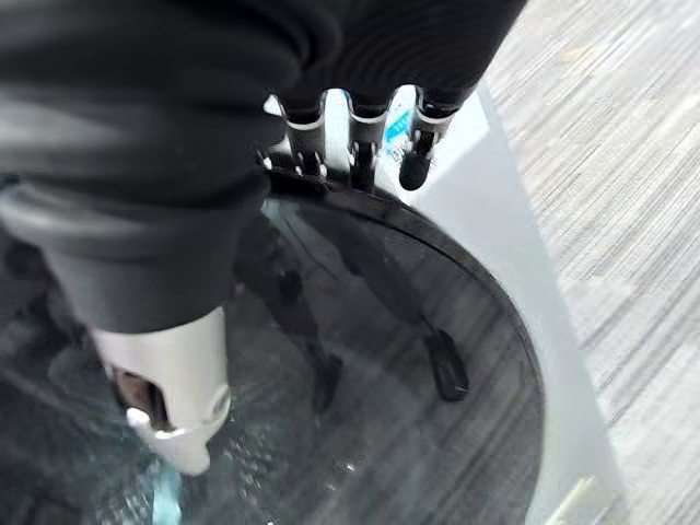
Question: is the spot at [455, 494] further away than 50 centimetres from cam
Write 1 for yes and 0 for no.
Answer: 0

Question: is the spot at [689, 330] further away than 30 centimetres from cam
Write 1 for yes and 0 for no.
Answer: 1

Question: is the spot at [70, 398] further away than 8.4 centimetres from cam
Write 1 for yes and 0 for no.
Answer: 1

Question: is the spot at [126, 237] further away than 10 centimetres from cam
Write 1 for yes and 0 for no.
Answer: 0

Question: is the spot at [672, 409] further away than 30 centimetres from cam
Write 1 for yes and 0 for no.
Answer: 1

